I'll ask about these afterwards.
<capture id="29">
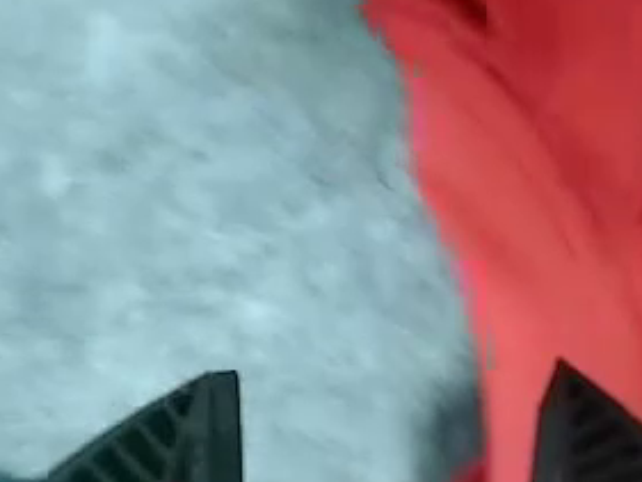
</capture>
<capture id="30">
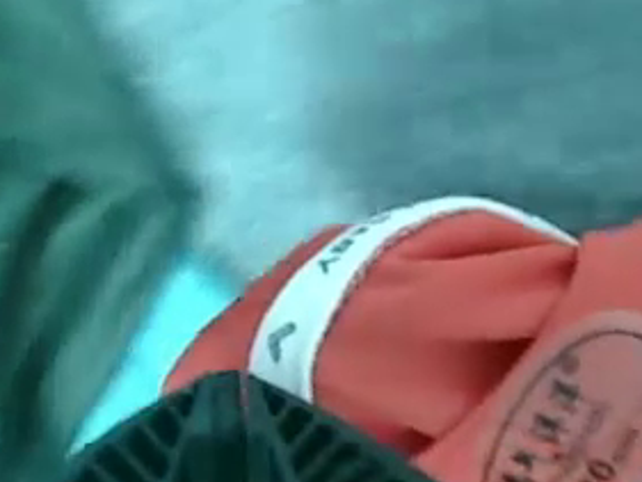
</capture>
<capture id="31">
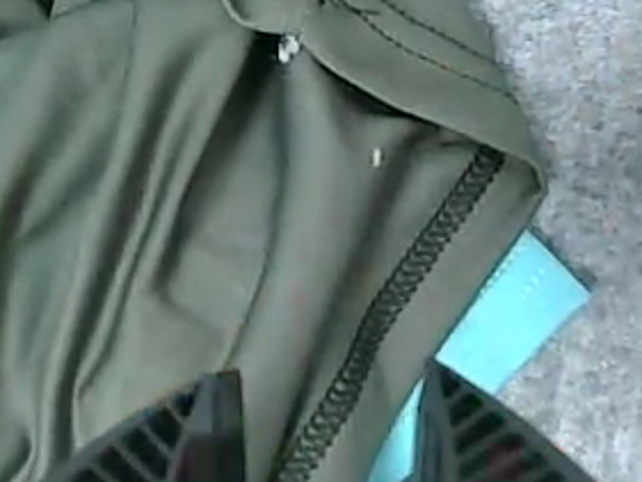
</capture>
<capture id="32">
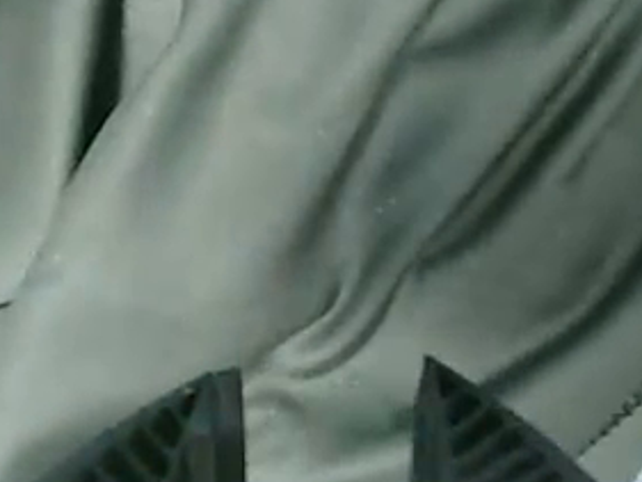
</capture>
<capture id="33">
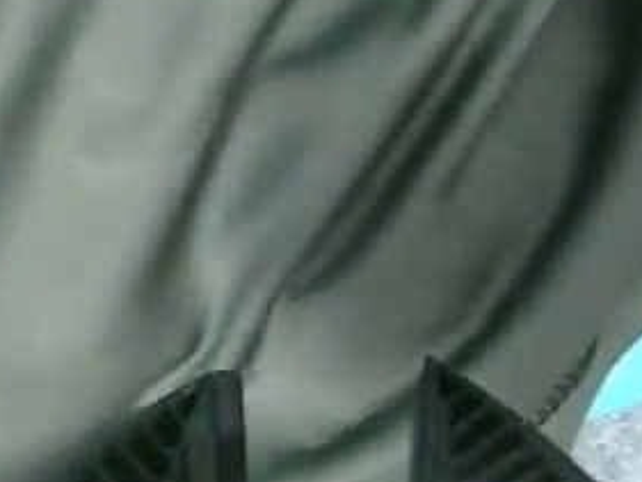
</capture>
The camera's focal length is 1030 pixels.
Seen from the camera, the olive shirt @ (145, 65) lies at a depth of 0.13 m.
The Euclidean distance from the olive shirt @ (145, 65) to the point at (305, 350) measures 0.05 m.
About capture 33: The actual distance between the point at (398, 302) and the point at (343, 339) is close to 0.01 m.
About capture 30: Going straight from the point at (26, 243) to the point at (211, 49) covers 0.05 m.
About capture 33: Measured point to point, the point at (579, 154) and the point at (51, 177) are 0.07 m apart.
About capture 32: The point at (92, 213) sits 0.14 m from the camera.
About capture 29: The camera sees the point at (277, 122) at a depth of 0.20 m.
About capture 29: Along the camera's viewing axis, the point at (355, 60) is 0.19 m out.
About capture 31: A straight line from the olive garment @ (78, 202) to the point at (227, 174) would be 0.03 m long.
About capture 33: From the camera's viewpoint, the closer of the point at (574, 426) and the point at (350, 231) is the point at (350, 231).
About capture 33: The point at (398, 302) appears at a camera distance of 0.14 m.
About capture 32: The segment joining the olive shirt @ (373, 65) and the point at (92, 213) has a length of 0.04 m.
